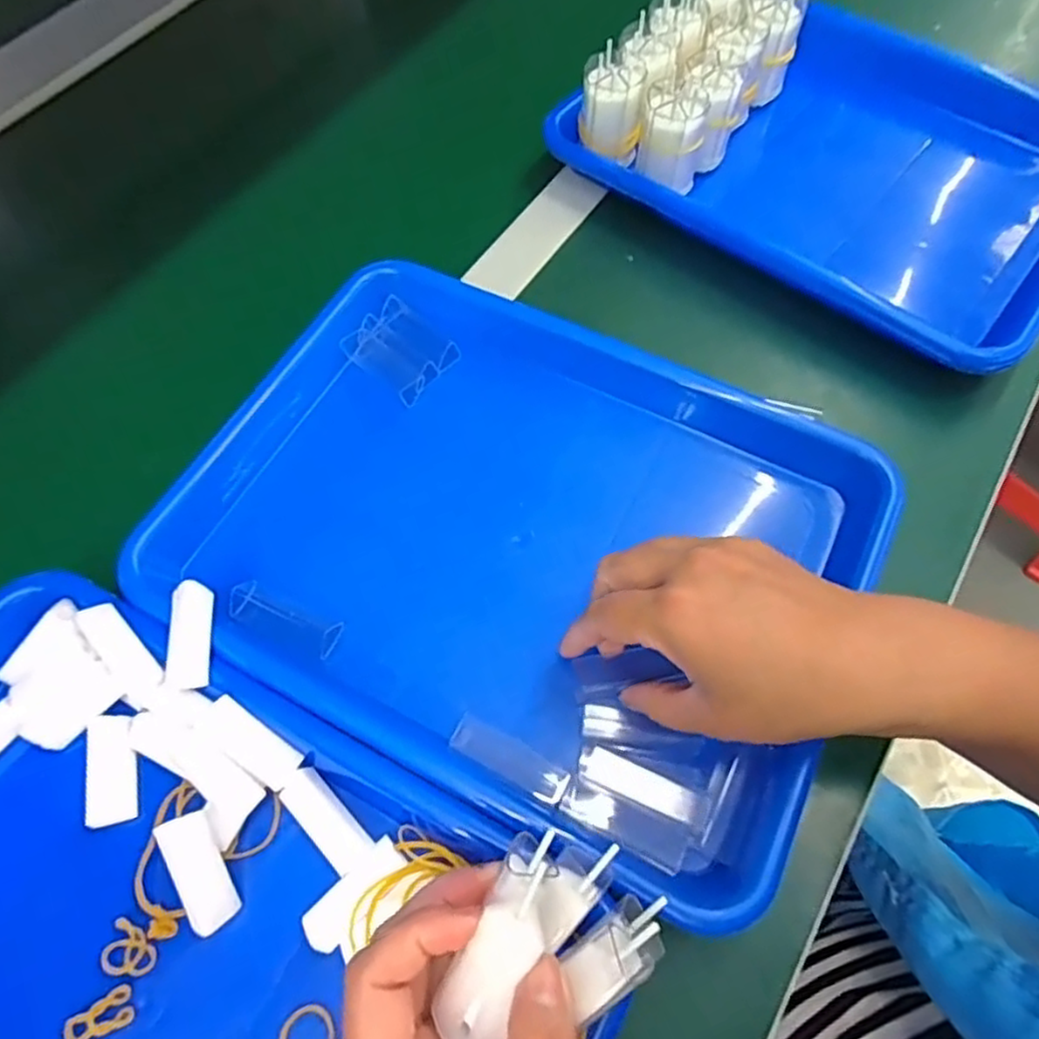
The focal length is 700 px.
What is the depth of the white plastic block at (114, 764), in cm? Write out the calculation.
Edges: (110, 714), (109, 826)
Real size ~ 5.0 cm
Size in the image = sqrt((110 - 109)**2 + (826 - 714)**2) = 112 px
Distance from the camera = focal length * real size / size in the image = 700 * 5.0 / 112 = 31.2 cm
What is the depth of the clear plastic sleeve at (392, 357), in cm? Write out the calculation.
Edges: (363, 319), (437, 377)
Real size ~ 5.6 cm
Size in the image = sqrt((437 - 363)**2 + (377 - 319)**2) = 94 px
Distance from the camera = focal length * real size / size in the image = 700 * 5.6 / 94 = 41.7 cm
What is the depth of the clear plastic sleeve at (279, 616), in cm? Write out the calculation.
Edges: (228, 597), (336, 645)
Real size ~ 5.8 cm
Size in the image = sqrt((336 - 228)**2 + (645 - 597)**2) = 118 px
Distance from the camera = focal length * real size / size in the image = 700 * 5.8 / 118 = 34.4 cm
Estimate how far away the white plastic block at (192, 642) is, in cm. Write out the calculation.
Edges: (192, 579), (185, 690)
Real size ~ 5.1 cm
Size in the image = sqrt((192 - 185)**2 + (690 - 579)**2) = 111 px
Distance from the camera = focal length * real size / size in the image = 700 * 5.1 / 111 = 32.2 cm
